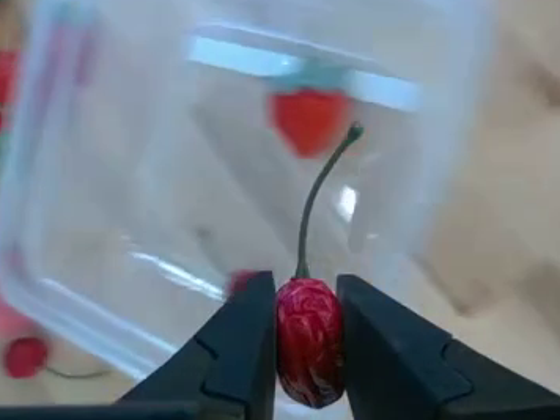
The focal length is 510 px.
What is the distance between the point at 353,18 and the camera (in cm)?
23.3

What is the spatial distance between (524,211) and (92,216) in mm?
224

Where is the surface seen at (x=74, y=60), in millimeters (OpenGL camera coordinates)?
(-87, 63, -213)

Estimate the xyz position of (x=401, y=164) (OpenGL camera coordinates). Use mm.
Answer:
(53, 20, -224)

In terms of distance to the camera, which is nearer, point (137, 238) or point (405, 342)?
point (405, 342)

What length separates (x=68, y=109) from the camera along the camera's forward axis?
0.223m

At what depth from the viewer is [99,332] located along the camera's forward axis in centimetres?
21.6

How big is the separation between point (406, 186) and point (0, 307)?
0.778ft

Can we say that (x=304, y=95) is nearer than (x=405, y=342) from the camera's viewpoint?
No

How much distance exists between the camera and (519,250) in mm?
209

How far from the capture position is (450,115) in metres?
0.217

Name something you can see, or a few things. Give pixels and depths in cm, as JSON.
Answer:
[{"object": "small strawberry", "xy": [310, 118], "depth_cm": 22.1}, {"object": "red cherry", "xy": [309, 338], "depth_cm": 9.0}]

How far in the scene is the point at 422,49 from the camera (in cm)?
22.3

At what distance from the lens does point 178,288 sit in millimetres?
270

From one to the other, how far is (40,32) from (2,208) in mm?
76

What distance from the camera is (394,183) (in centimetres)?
22.6

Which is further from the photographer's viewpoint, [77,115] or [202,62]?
[77,115]

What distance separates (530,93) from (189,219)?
0.167 metres
